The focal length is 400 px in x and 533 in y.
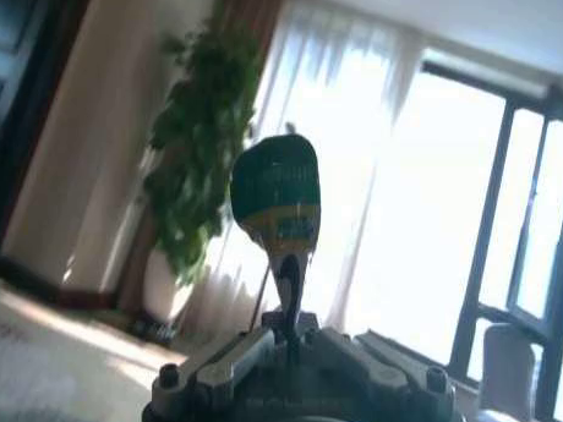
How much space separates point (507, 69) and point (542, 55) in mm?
307

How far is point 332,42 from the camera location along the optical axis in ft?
10.828

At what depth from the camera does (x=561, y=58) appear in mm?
2856

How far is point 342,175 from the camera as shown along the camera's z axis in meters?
3.128

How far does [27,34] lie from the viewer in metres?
2.393

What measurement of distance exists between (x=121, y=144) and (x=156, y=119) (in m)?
0.341

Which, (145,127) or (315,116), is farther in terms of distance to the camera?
(315,116)

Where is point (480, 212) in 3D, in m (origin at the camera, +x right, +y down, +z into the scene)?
(1.558, 0.005, 3.170)

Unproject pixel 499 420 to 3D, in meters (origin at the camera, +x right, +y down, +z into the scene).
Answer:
(1.373, 0.989, 2.577)

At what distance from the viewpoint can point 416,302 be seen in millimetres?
3129

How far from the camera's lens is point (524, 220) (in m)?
3.116

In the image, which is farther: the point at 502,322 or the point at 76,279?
the point at 502,322

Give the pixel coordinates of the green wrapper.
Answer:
[278, 193]

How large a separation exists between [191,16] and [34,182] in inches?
51.26

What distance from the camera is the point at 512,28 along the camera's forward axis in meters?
2.795

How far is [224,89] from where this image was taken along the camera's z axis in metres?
2.497

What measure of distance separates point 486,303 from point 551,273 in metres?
0.501
